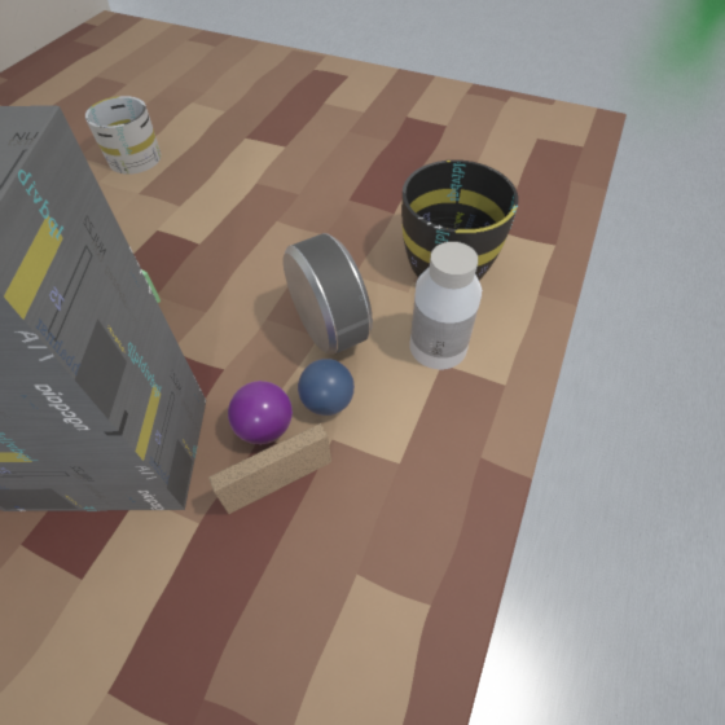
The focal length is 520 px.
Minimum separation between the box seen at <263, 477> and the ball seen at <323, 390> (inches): 0.8
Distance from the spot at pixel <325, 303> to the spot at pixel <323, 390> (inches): 2.3
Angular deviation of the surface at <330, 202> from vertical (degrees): 90
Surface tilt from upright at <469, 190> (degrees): 5
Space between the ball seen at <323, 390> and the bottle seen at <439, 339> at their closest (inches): 2.2
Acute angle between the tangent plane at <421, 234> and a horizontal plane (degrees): 88
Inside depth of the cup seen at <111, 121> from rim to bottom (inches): 2.0
